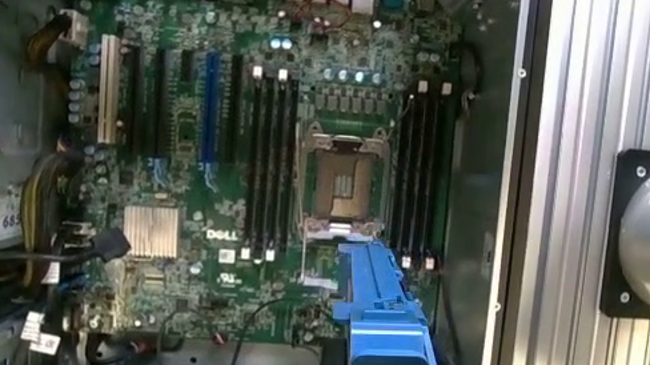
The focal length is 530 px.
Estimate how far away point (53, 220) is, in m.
0.41
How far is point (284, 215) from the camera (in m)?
0.45
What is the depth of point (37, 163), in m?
0.36
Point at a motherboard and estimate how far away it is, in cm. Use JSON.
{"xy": [253, 139], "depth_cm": 43.9}
